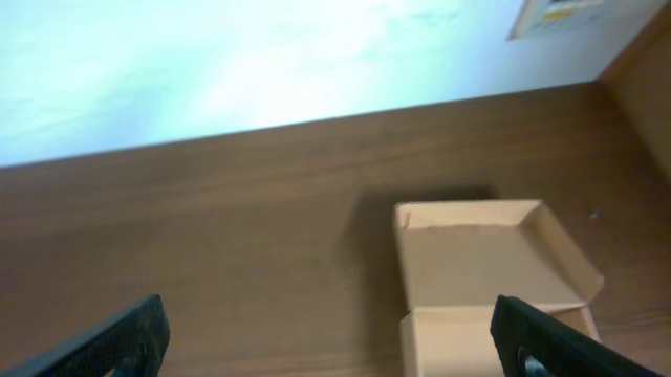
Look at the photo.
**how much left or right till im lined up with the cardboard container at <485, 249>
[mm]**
216 mm to the right

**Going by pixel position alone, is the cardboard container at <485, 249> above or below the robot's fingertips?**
above

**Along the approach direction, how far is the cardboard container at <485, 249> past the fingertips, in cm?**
33 cm

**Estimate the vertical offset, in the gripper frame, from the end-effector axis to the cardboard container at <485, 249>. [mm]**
210 mm down

